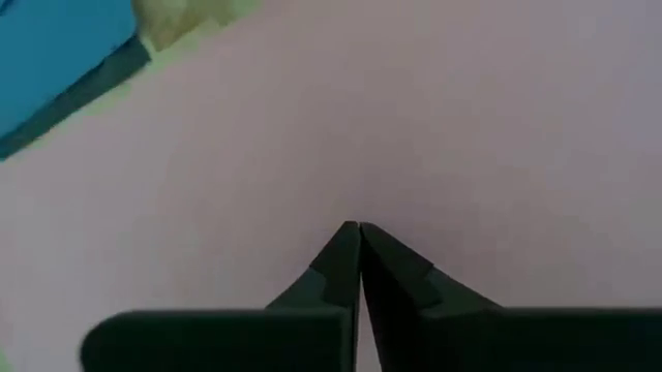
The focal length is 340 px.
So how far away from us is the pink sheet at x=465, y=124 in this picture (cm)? 10.4 cm
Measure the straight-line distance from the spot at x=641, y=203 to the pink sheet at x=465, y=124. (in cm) 5.6 cm
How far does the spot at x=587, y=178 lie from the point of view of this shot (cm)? 10.0 cm
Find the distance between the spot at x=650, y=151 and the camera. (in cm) 9.8 cm
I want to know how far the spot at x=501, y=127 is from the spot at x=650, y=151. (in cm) 4.3 cm
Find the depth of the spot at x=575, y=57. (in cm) 10.1 cm
